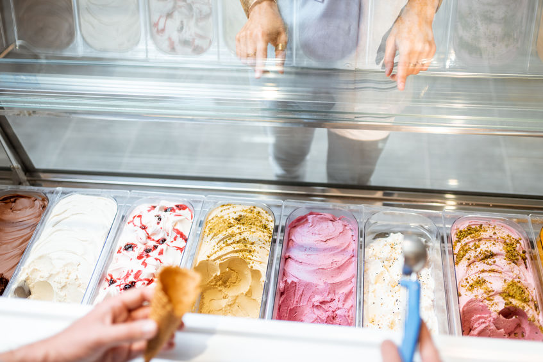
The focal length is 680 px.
The distance of the white vanilla ice cream seen at (67, 248) from the pink berry ice cream seen at (319, 271) is about fifty-four centimetres.
The white vanilla ice cream seen at (67, 248) has a width of thirteen centimetres.
The width of the pink berry ice cream seen at (319, 271) is fifteen centimetres.
